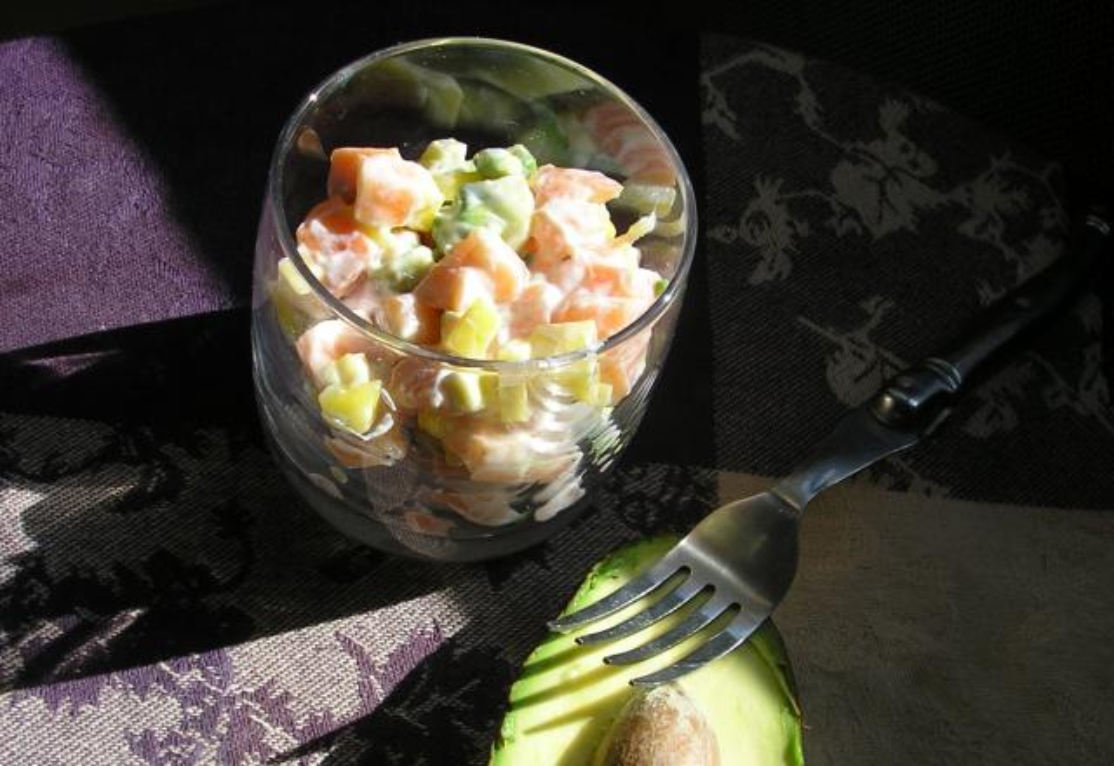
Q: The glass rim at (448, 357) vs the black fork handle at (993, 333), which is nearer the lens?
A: The glass rim
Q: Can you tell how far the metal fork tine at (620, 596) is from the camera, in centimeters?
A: About 41.8 cm
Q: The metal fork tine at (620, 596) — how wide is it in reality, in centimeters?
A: About 0.3 cm
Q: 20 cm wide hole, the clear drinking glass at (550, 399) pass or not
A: Yes
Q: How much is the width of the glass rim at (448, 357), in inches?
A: About 3.3 in
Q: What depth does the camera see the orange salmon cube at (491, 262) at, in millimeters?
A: About 399 mm
